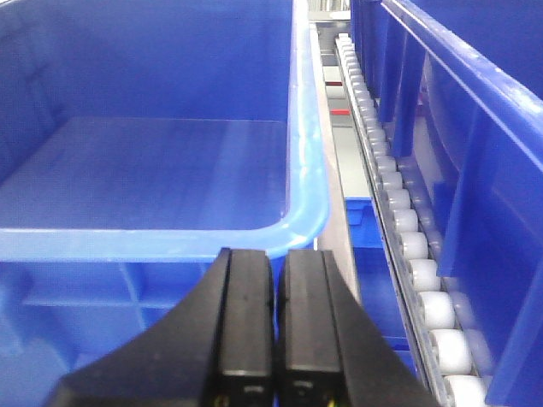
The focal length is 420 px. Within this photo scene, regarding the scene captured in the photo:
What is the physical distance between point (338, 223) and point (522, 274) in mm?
238

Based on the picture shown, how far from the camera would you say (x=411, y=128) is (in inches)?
16.46

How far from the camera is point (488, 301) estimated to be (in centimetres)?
26.4

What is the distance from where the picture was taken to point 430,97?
347 millimetres

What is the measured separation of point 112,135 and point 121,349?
47.5 cm

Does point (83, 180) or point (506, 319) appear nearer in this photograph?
point (506, 319)

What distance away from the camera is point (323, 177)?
0.169 m

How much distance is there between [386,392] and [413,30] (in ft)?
1.189

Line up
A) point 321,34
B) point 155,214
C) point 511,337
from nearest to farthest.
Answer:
1. point 511,337
2. point 155,214
3. point 321,34

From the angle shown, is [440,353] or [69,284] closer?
[69,284]

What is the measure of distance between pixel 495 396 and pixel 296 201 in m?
0.185

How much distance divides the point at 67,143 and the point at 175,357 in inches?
19.07

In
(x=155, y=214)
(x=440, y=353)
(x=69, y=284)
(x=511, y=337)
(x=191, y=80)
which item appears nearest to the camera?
(x=69, y=284)

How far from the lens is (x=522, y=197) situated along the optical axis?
20.9 cm

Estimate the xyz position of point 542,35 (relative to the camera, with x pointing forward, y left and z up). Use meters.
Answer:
(0.488, -0.313, 0.194)

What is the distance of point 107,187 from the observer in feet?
1.413

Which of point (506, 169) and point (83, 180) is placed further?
point (83, 180)

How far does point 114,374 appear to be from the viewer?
0.065 meters

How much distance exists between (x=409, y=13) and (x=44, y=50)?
384mm

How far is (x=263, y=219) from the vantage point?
394 mm

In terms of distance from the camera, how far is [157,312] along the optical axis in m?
0.161

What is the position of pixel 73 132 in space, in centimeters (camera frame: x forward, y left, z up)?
(50.6, 23.9, 8.6)

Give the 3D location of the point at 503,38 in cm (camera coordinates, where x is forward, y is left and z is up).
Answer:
(49.3, -26.9, 19.3)
